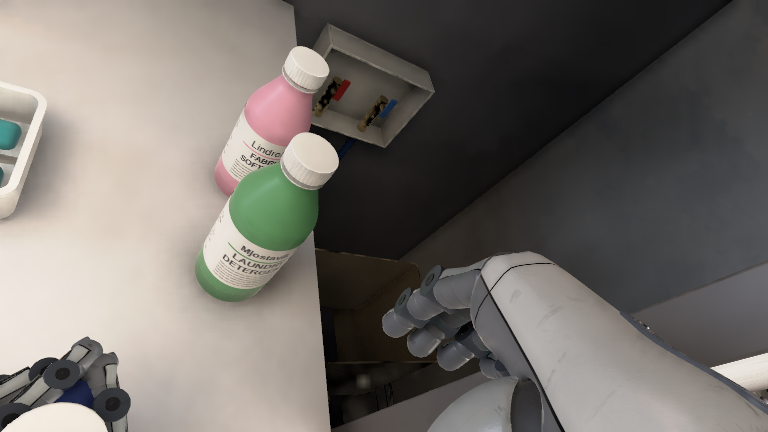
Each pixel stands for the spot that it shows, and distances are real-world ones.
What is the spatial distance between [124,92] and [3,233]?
0.206 metres

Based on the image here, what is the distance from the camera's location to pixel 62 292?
34.4 cm

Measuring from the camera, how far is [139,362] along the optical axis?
13.72 inches

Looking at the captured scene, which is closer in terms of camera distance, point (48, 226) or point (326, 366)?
point (48, 226)

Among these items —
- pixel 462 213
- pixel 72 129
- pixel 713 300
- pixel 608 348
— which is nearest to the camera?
pixel 608 348

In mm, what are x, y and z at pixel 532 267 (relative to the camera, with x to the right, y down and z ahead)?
(43, 15, 122)

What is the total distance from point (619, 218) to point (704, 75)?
36.7 cm

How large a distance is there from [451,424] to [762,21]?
119.7cm

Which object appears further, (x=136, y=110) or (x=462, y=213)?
(x=462, y=213)

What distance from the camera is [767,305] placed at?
18.1 cm

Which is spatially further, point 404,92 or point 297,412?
point 404,92

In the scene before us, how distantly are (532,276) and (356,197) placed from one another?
4.039 feet

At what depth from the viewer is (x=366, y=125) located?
39.69 inches

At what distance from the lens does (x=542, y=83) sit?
1.051 m

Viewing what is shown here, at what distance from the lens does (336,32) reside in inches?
32.19

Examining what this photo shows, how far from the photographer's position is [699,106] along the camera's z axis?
3.113 feet

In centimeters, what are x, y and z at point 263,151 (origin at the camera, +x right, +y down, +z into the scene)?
(-12.1, -6.5, 42.1)

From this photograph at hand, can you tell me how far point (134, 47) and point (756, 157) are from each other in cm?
111.5

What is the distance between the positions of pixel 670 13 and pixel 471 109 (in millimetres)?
473

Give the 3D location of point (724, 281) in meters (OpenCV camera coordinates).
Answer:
(0.158, 0.030, 0.194)

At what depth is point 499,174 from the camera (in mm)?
1362

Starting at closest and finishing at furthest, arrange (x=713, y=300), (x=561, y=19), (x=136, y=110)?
(x=713, y=300) → (x=136, y=110) → (x=561, y=19)

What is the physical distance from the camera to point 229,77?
58.5 centimetres
